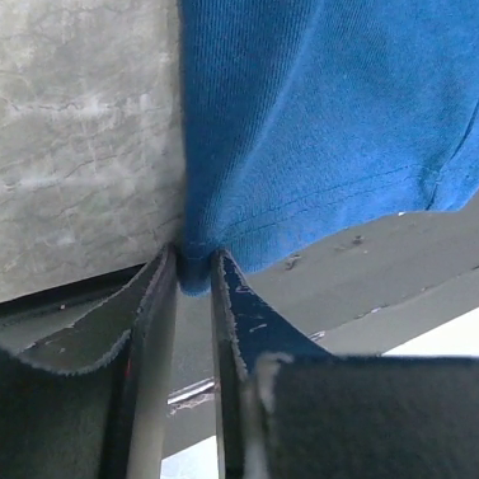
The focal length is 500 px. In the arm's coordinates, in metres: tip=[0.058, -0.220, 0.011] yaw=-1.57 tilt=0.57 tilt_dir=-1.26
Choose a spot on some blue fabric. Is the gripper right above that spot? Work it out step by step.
Blue fabric: at (375, 36)
Spot straight below the gripper: (194, 257)
Error right in the image: about 0.056 m
Error up in the image: about 0.058 m
Image right, in the arm's axes = (cos(yaw), sin(yaw)) = (cos(-1.57), sin(-1.57)) = (0.001, -1.000)
Image up, in the arm's axes = (-sin(yaw), cos(yaw)) = (1.000, 0.001)
Move = error right * image right + error up * image up = 0.056 * (0.001, -1.000) + 0.058 * (1.000, 0.001) = (0.058, -0.056) m
Target = tip + move = (0.058, -0.220) + (0.058, -0.056) = (0.116, -0.276) m
Distance to move = sqrt(0.058^2 + (-0.056)^2) = 0.081 m
Lined up (within 0.02 m)? 0.081 >= 0.02, so no
